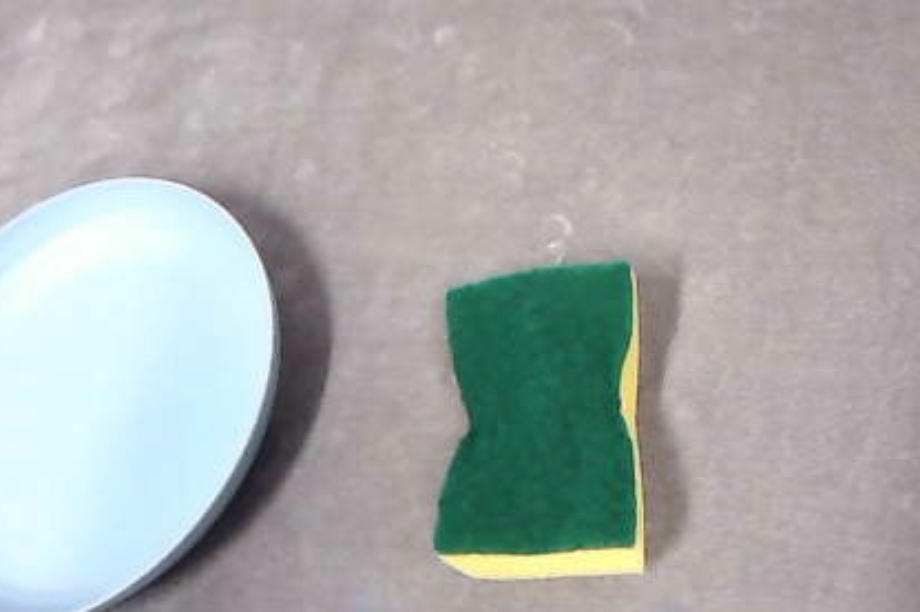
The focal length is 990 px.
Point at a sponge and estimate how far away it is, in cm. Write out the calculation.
Location: (542, 420)
Edge pixels: (533, 268), (540, 577)
Span in the image = sqrt((540 - 533)**2 + (577 - 268)**2) = 309 px
Actual span ~ 10.4 cm
Depth = focal length * actual span / span in the image = 990 * 10.4 / 309 = 33.3 cm
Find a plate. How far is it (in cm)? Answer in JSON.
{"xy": [74, 403], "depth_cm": 43.1}
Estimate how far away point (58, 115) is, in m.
0.507
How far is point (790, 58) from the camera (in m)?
0.375
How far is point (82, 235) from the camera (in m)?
0.456
